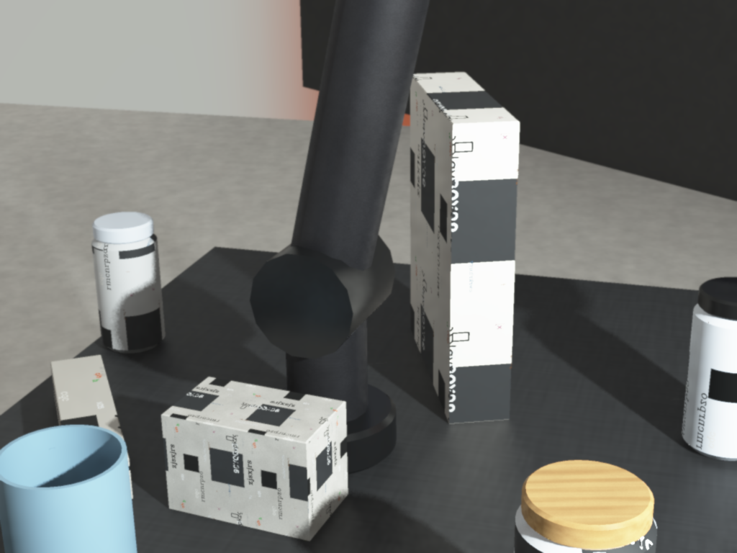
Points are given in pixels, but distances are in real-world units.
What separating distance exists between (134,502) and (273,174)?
3766 mm

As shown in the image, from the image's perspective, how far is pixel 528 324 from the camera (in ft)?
3.850

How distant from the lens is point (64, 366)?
1010 millimetres

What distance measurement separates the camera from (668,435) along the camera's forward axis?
37.48 inches

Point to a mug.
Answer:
[69,507]

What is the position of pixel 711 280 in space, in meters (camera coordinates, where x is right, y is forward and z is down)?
(0.270, 0.910, 0.003)

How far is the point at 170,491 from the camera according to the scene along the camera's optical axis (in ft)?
2.792

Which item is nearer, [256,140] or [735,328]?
[735,328]

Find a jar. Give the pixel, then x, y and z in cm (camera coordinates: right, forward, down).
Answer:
(128, 281), at (-22.6, 108.8, 0.5)

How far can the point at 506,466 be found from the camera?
0.909 m

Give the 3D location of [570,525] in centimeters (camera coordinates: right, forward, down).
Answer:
(10.3, 59.0, 12.7)

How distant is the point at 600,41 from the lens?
4.497 m

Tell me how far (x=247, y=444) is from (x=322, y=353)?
0.317ft

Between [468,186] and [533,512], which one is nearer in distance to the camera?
[533,512]

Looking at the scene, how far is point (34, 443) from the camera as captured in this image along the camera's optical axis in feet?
2.547

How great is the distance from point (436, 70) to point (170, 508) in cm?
461.2

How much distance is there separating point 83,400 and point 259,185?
3531 mm

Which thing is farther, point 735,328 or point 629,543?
point 735,328

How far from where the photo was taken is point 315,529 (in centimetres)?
82.2
